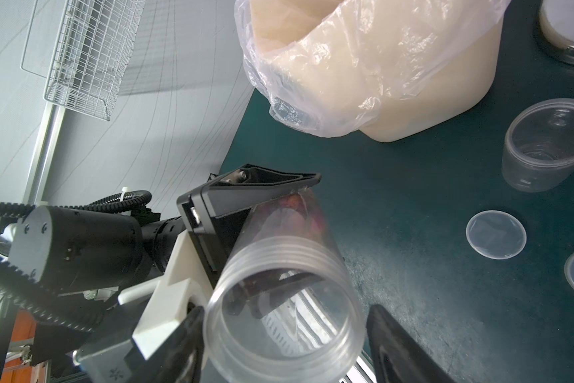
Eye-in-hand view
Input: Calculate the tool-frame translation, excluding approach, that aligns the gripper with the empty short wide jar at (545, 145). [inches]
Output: right by 9.3 in, up by 1.2 in
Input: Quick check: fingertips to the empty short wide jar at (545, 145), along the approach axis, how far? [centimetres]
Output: 14.0 cm
